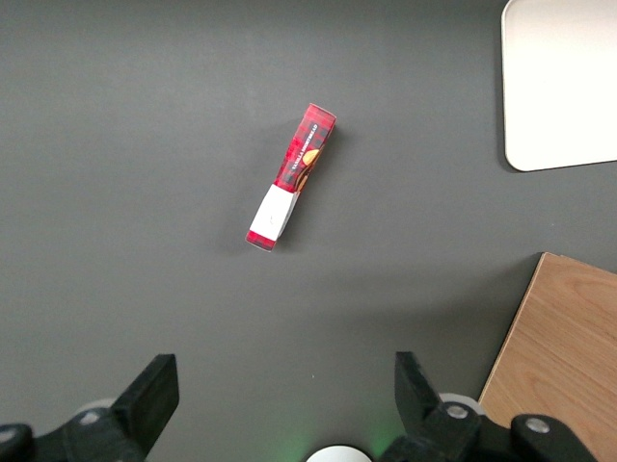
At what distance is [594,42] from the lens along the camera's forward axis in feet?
1.86

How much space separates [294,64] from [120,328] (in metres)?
0.55

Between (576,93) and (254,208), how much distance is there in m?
0.54

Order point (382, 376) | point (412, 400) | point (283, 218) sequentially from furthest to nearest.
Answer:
1. point (382, 376)
2. point (283, 218)
3. point (412, 400)

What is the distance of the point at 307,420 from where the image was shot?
697mm

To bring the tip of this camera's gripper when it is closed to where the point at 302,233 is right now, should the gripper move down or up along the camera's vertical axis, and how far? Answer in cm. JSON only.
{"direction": "up", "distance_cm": 5.7}

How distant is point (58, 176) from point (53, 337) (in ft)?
0.96

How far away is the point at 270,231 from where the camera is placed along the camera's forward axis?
1.737 feet

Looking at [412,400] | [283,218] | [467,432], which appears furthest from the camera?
[283,218]

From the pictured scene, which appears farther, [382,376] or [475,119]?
[382,376]

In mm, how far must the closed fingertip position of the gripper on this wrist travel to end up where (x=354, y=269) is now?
486

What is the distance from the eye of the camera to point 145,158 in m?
0.61

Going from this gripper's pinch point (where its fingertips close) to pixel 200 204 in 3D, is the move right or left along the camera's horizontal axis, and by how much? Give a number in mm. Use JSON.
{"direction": "left", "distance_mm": 174}

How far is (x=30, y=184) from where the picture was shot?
24.56 inches

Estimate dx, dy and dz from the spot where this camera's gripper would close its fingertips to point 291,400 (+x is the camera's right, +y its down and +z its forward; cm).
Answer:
(-2.4, 25.3, 52.7)

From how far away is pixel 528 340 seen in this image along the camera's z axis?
598 millimetres

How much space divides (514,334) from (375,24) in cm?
55.6

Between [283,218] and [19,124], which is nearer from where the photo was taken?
[283,218]

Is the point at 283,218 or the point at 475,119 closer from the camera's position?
the point at 283,218

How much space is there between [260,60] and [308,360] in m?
0.51

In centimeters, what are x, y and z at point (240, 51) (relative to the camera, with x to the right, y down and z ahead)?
(-11.0, -28.8, 58.1)

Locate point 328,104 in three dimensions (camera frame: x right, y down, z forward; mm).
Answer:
(27, -209, 593)

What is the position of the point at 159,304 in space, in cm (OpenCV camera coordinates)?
(-26.8, 12.2, 66.0)

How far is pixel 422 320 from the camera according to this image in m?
0.66

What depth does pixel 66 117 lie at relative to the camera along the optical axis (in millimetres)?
603

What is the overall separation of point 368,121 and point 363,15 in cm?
15.7

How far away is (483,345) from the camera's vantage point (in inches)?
26.10
